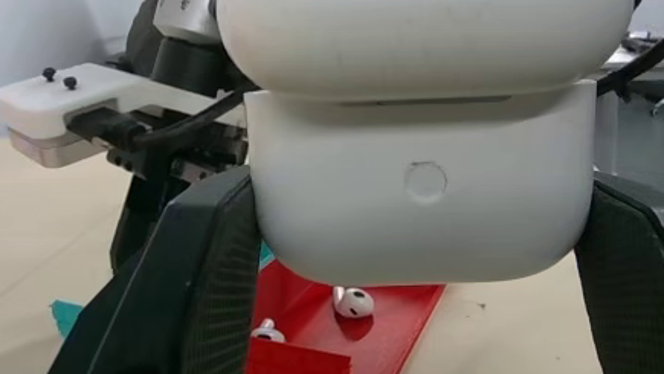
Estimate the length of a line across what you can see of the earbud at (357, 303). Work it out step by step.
True size ≈ 2.2 cm
Edges: (333, 303), (373, 303)
Apparent size = 373 − 333 = 40 px
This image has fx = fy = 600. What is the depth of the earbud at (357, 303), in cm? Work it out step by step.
Distance from the camera = focal length × true size / apparent size = 600 × 2.2 / 40 = 33.0 cm
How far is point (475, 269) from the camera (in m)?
0.089
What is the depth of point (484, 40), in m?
0.073
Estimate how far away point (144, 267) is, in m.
0.068
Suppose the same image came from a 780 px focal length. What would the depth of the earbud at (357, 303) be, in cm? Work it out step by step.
Distance from the camera = focal length × true size / apparent size = 780 × 2.2 / 40 = 42.9 cm
